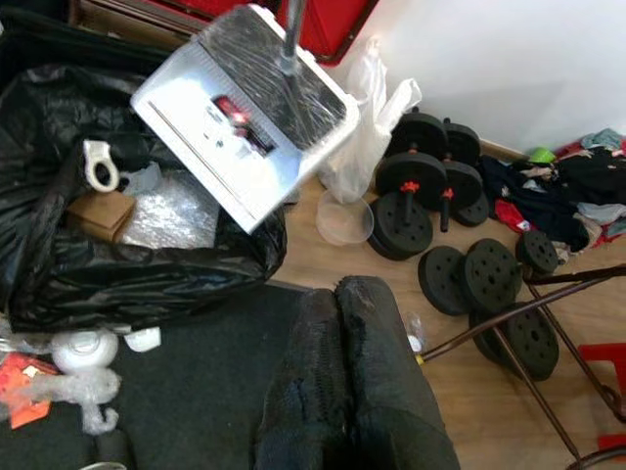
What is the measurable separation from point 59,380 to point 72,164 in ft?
1.195

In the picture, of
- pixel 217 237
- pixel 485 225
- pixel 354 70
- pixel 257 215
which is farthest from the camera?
pixel 485 225

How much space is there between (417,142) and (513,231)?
0.541 metres

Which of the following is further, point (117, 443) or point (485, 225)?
point (485, 225)

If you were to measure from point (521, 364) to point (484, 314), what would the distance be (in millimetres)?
166

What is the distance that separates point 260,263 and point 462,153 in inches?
32.06

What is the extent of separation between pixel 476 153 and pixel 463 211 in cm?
18.8

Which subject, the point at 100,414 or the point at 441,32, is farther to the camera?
the point at 441,32

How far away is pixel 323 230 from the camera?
1050 millimetres

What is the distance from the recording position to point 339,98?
2.022ft

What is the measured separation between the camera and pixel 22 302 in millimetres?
591

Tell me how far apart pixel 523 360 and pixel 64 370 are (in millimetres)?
1073

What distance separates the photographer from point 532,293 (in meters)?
1.194

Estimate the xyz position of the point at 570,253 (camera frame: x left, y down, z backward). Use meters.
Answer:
(-0.911, 0.072, -1.451)

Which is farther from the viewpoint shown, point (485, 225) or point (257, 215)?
point (485, 225)

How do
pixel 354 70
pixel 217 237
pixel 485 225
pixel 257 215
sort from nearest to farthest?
pixel 257 215 < pixel 217 237 < pixel 354 70 < pixel 485 225

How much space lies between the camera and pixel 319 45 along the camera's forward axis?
39.04 inches

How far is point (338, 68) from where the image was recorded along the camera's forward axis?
1109mm

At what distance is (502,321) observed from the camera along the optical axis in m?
1.027

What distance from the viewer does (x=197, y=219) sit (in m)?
0.770

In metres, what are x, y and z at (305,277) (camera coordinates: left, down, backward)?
(0.040, 0.109, -0.984)

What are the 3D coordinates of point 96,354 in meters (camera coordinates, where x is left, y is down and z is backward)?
(0.398, 0.214, -0.689)

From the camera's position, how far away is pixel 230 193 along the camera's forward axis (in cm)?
63.0
